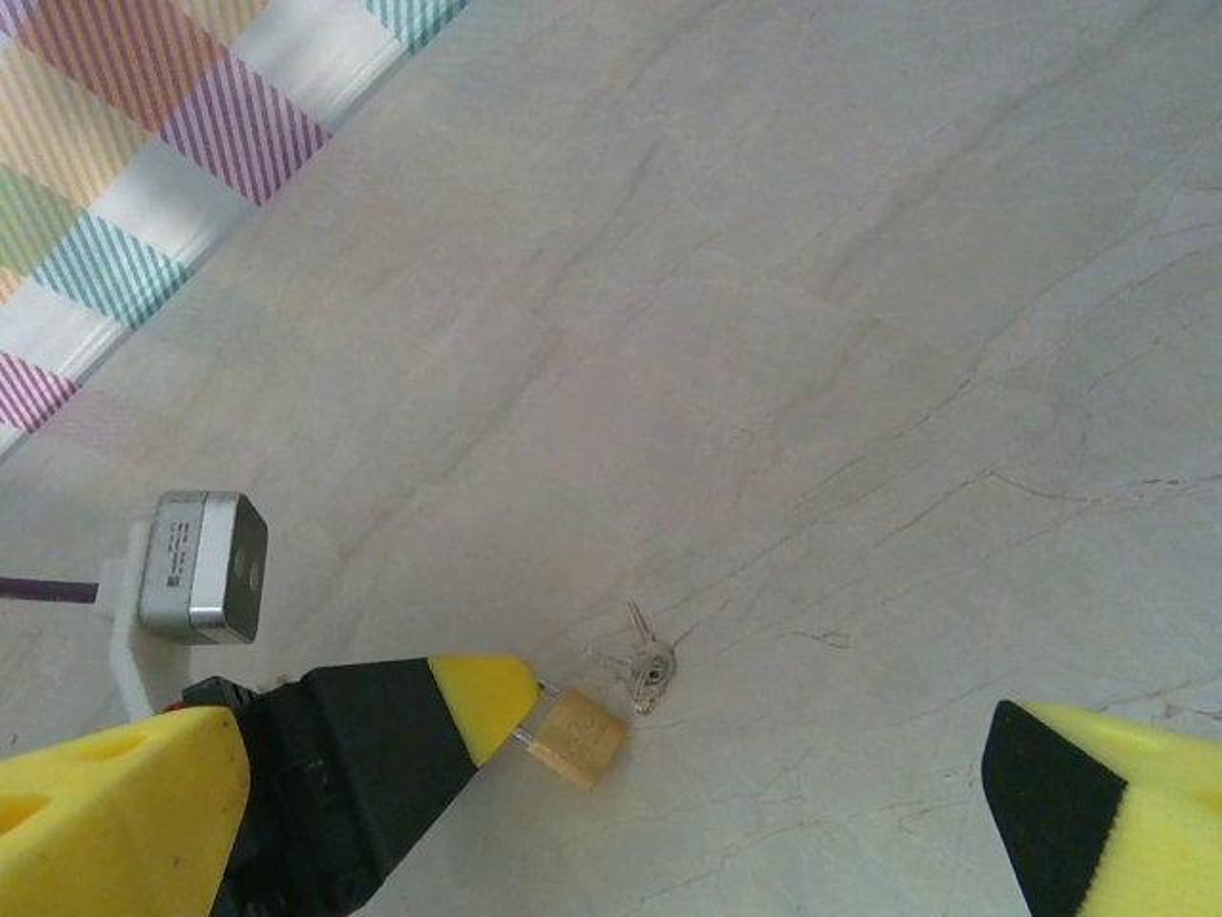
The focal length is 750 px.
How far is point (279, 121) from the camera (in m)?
0.548
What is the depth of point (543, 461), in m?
0.313
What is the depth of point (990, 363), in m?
0.223
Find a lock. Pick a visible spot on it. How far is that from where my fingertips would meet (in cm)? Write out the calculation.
Where the fingertips would meet: pixel (614, 744), depth ~ 9.3 cm
Lock: pixel (575, 738), depth ~ 24.2 cm
Forward = object depth - fingertip depth = 24.2 - 9.3 = 14.9 cm
Right of the fingertips ~ -1.0 cm
Down from the fingertips ~ 5.5 cm
Straight-line distance = sqrt(forward**2 + right**2 + down**2) = sqrt(14.9**2 + (-1.0)**2 + 5.5**2) = 15.9 cm
